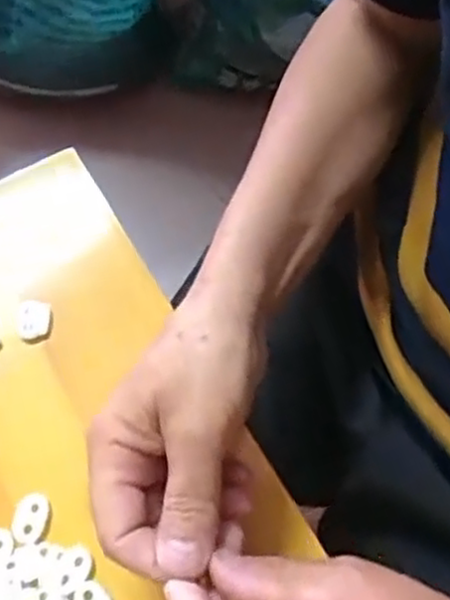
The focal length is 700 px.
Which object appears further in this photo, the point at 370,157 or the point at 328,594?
the point at 370,157

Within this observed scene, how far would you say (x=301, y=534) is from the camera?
1.214 ft

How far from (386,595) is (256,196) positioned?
0.607 feet

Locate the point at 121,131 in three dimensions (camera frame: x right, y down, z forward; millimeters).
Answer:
(-160, -263, 1074)

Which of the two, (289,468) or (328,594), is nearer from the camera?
(328,594)

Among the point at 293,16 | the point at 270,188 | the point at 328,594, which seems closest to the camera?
the point at 328,594

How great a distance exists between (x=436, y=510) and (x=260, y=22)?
2.276ft

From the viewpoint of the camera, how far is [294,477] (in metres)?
0.446

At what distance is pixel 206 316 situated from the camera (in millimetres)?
319

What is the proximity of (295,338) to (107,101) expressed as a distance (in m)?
0.678

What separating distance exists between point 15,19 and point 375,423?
26.38 inches

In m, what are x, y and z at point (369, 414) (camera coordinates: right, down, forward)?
(0.091, 0.071, 0.451)

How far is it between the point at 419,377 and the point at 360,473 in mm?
71

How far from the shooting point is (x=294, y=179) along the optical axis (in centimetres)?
36.0

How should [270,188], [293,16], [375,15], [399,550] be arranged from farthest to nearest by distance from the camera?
[293,16], [399,550], [375,15], [270,188]

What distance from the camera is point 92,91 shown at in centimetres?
99.4

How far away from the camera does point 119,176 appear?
1121 mm

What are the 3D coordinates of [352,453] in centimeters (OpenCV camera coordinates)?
(7.9, 9.4, 44.7)

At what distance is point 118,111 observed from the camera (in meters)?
1.038

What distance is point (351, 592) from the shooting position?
0.288 meters

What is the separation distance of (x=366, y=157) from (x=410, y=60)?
71 mm

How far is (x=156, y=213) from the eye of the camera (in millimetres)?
1159

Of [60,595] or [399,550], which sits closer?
[60,595]
